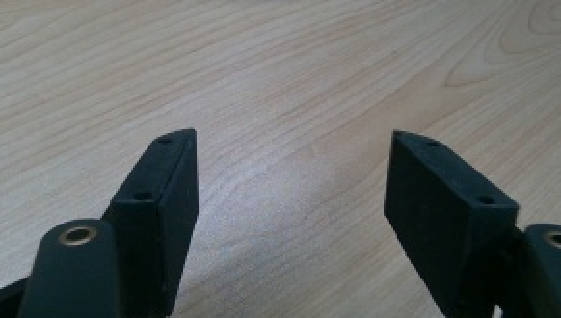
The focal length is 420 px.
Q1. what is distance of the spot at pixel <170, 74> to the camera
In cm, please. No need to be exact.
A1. 17 centimetres

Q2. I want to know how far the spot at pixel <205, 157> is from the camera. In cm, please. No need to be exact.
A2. 15 centimetres

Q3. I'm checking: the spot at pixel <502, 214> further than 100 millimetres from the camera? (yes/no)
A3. No

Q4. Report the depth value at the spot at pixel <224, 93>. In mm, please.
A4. 165 millimetres

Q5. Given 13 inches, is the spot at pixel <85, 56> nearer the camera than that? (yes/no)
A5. Yes

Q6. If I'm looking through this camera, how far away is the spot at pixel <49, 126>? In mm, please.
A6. 143 millimetres

